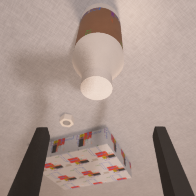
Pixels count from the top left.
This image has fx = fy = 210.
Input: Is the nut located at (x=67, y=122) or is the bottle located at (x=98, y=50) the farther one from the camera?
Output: I think the nut.
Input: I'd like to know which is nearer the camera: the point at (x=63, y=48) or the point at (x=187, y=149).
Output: Closer: the point at (x=63, y=48)
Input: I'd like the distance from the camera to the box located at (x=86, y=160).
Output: The camera is 47.6 cm from the box located at (x=86, y=160).
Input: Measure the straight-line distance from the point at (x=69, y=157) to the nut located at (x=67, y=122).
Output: Somewhere around 8.8 cm.
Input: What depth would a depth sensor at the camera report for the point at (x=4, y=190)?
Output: It's roughly 71.9 cm from the lens.
